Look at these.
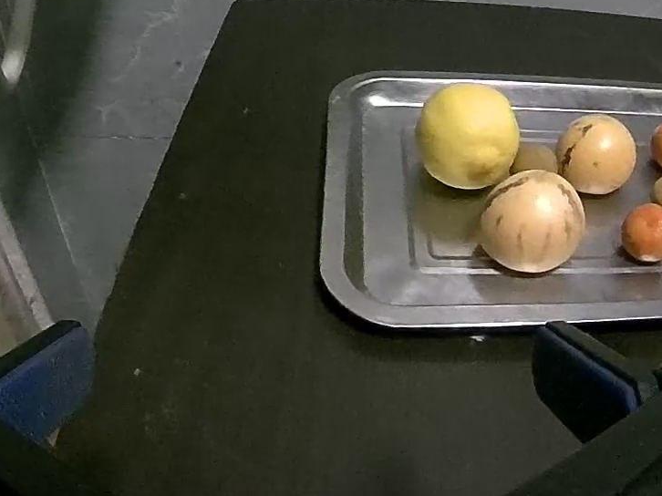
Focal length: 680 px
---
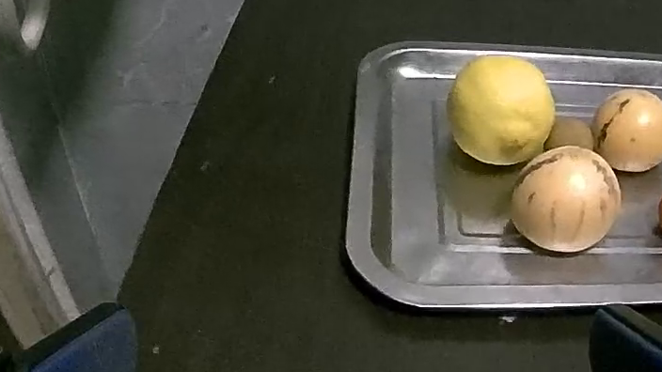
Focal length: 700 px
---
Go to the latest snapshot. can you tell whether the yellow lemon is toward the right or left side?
right
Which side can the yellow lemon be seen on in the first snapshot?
right
